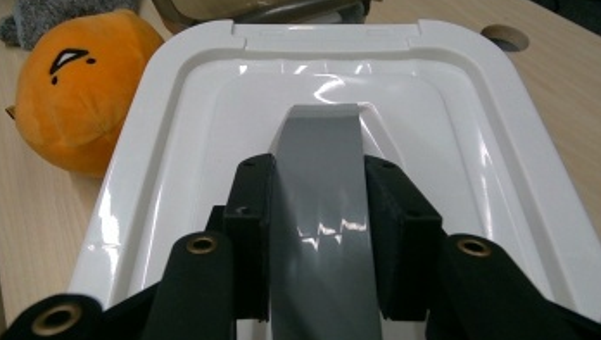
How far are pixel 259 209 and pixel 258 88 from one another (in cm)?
11.1

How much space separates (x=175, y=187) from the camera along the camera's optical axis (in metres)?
0.144

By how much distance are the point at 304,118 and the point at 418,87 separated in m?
0.084

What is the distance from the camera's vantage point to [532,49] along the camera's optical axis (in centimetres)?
40.5

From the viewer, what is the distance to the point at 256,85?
6.86 inches

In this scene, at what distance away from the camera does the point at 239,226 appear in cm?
7.1

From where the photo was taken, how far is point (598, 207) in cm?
29.6

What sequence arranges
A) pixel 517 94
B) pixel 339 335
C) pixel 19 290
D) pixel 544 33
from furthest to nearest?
pixel 544 33
pixel 19 290
pixel 517 94
pixel 339 335

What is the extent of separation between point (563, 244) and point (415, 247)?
6.4cm

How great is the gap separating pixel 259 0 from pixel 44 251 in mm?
353

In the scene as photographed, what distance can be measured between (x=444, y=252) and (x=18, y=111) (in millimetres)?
294

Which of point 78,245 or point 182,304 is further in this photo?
point 78,245

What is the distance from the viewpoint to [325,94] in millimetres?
173

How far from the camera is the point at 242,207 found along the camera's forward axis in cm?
7.4

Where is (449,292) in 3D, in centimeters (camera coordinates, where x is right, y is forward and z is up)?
(2.4, 6.4, -2.0)

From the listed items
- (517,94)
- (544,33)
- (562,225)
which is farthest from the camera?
(544,33)

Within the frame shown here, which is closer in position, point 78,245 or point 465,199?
point 465,199

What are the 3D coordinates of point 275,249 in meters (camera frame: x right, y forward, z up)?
(-0.006, 0.083, -0.017)

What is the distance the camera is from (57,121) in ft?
0.757

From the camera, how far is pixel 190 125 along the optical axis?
163 mm

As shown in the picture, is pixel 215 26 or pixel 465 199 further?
pixel 215 26

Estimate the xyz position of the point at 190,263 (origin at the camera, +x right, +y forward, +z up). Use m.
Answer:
(-0.018, 0.063, -0.016)
